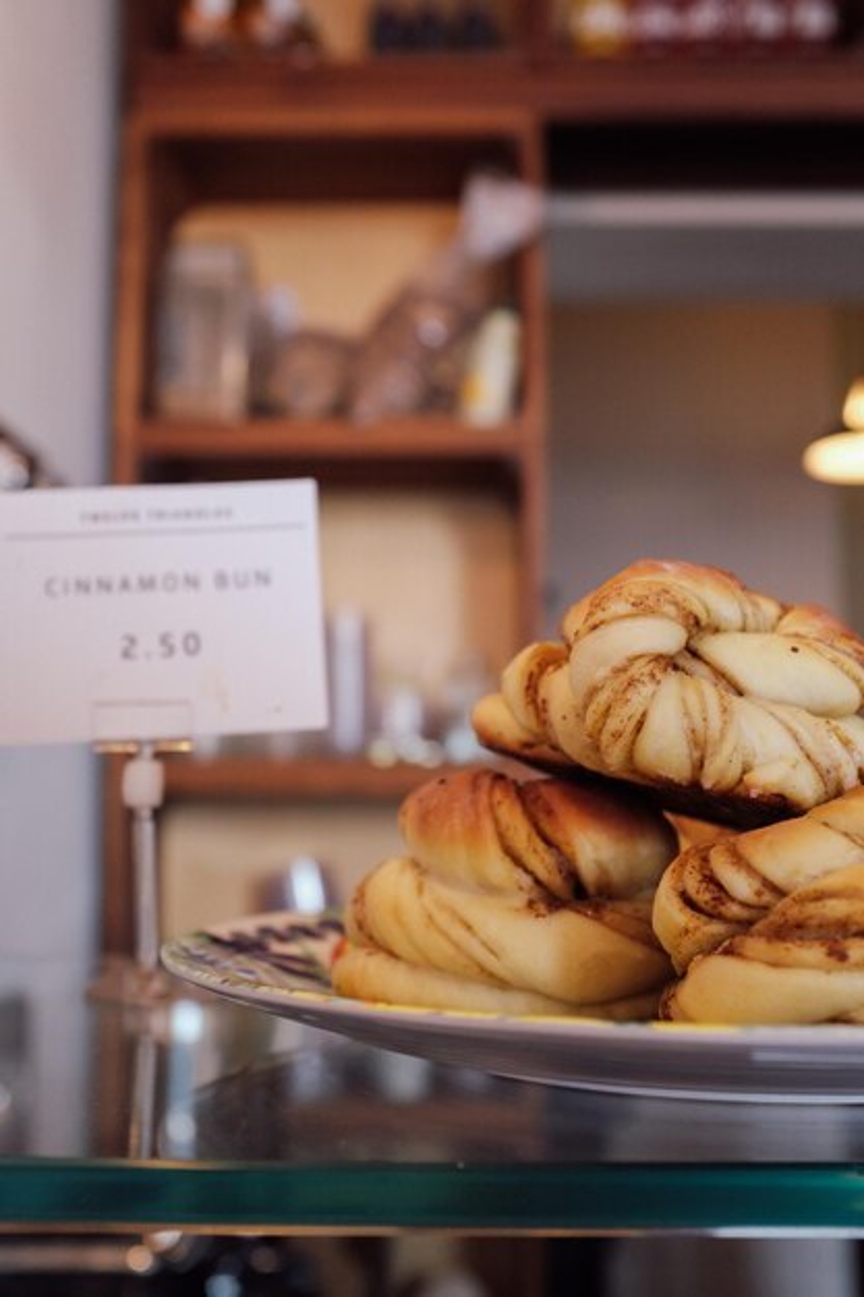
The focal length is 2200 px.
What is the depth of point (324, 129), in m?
2.425
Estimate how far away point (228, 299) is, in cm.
246.2
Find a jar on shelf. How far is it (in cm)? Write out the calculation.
Location: (204, 332)
Edge pixels: (199, 417), (210, 243)
Size in pixels = √((210 − 199)² + (417 − 243)²) = 174 px
True size ≈ 19.3 cm
Depth = focal length × true size / size in pixels = 2200 × 19.3 / 174 = 244.0 cm
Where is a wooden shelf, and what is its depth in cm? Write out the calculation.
Location: (328, 440)
Edge pixels: (137, 440), (519, 440)
Size in pixels = 519 − 137 = 382 px
True size ≈ 41.3 cm
Depth = focal length × true size / size in pixels = 2200 × 41.3 / 382 = 237.9 cm
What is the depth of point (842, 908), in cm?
104.7
